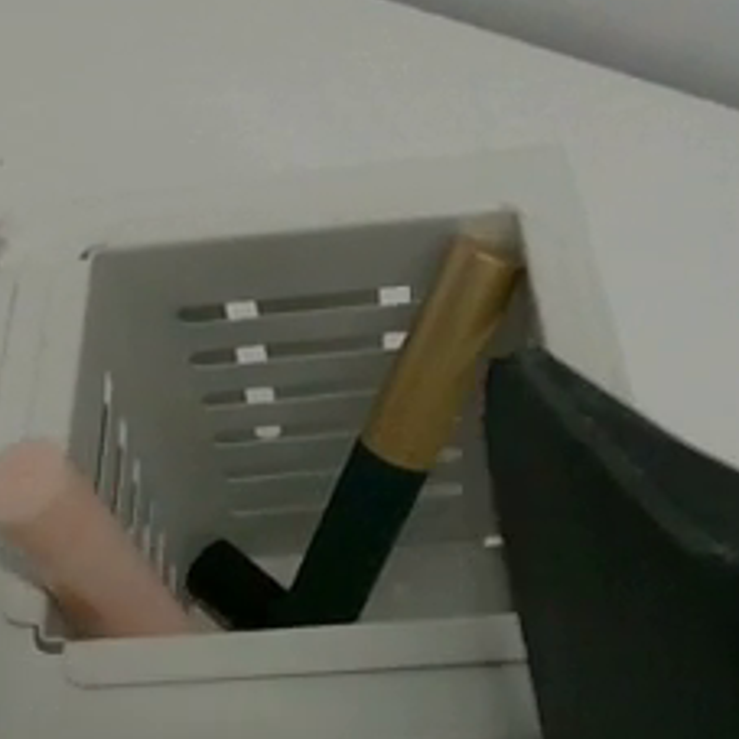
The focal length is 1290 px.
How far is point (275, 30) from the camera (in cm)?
49.2
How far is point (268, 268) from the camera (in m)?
0.228
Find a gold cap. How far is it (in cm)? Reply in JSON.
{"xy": [415, 418], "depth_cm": 21.8}
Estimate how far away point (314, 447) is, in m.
0.261
